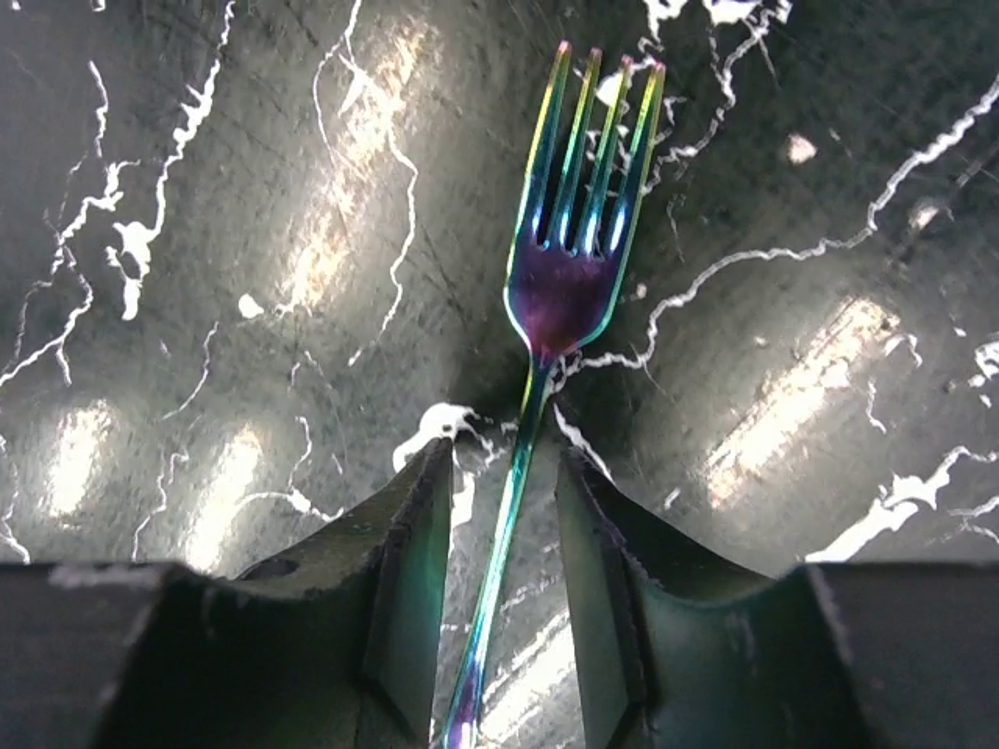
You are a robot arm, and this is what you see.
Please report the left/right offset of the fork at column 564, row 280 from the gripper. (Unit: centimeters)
right: 1.4 cm
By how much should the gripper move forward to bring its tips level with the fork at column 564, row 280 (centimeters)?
1.8 cm
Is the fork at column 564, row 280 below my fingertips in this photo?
no
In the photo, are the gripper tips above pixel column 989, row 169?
no
